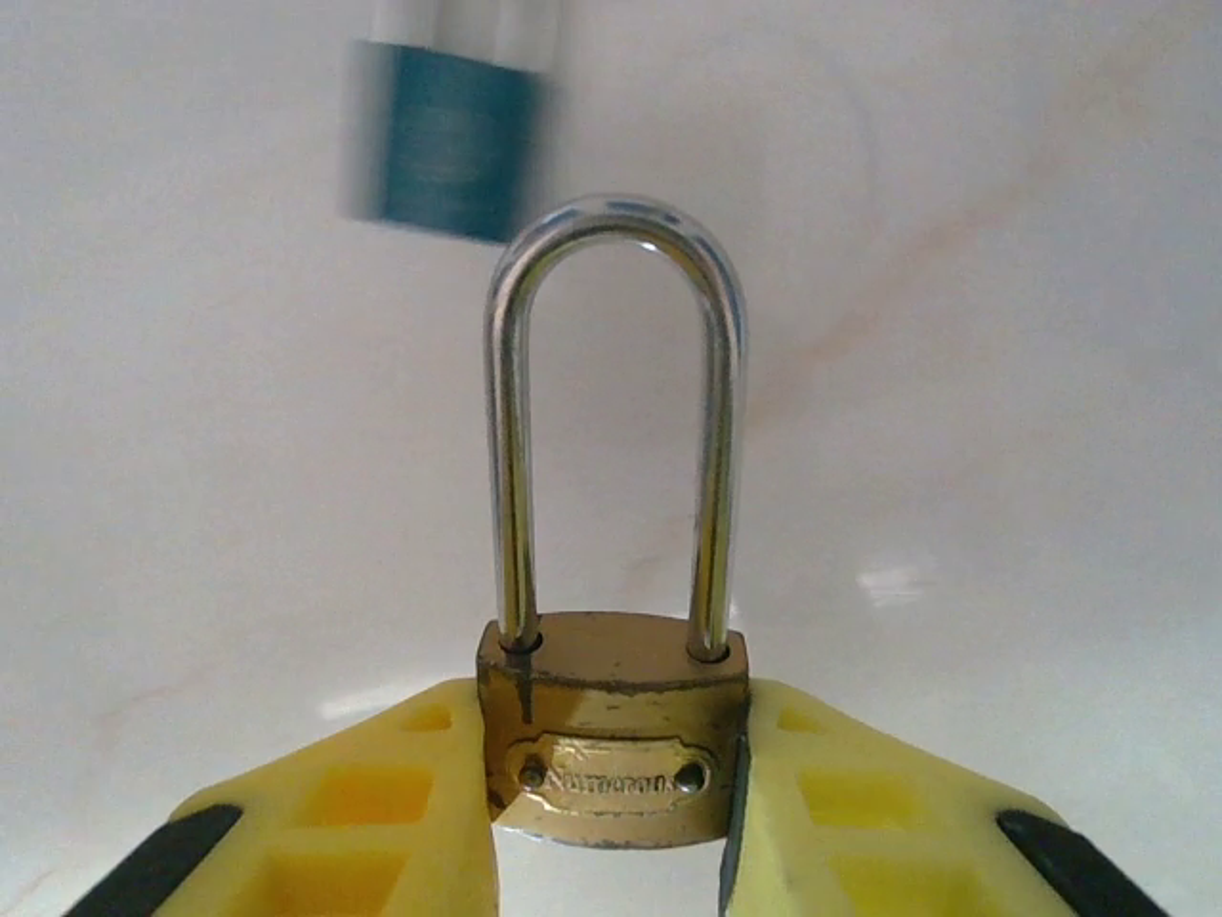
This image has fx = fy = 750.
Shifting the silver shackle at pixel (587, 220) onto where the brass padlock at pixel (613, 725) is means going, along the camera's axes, 0.3 centimetres right, 5.0 centimetres down and 0.9 centimetres forward.
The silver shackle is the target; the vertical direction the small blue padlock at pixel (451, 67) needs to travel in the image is down.
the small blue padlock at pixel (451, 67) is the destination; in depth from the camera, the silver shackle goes farther
